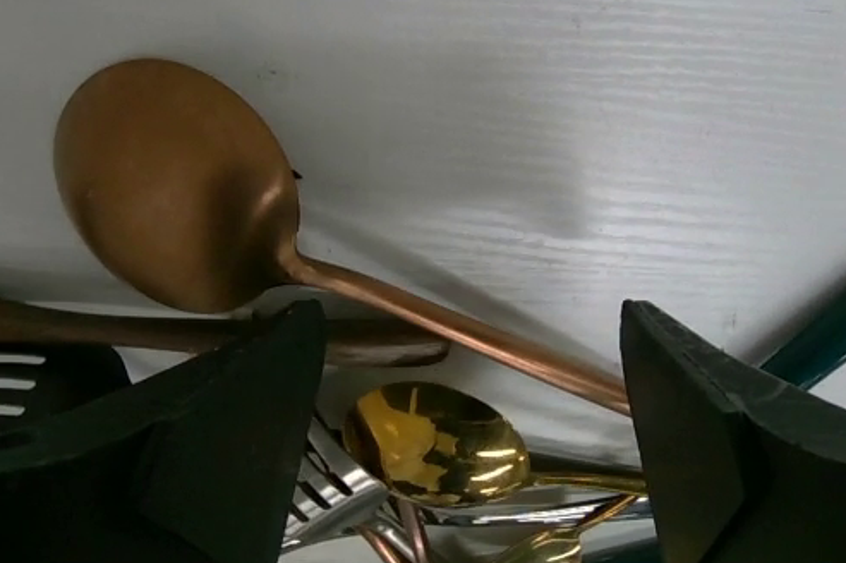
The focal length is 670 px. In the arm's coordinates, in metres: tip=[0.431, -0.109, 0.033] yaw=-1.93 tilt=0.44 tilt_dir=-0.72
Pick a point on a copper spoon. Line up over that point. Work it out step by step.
Copper spoon: pixel (174, 175)
Spot straight below the gripper: (459, 281)
Error right in the picture ≈ -0.055 m
Error up in the picture ≈ 0.037 m
Picture right, in the arm's axes = (cos(yaw), sin(yaw)) = (cos(-1.93), sin(-1.93)) = (-0.352, -0.936)
Picture up, in the arm's axes = (-sin(yaw), cos(yaw)) = (0.936, -0.352)
Move = error right × picture right + error up × picture up = -0.055 × (-0.352, -0.936) + 0.037 × (0.936, -0.352) = (0.054, 0.038) m
Target = tip + move = (0.431, -0.109) + (0.054, 0.038) = (0.485, -0.071) m
Distance to move = √(0.054² + 0.038²) = 0.066 m
Already lined up (within 0.02 m)? 0.066 ≥ 0.02, so no
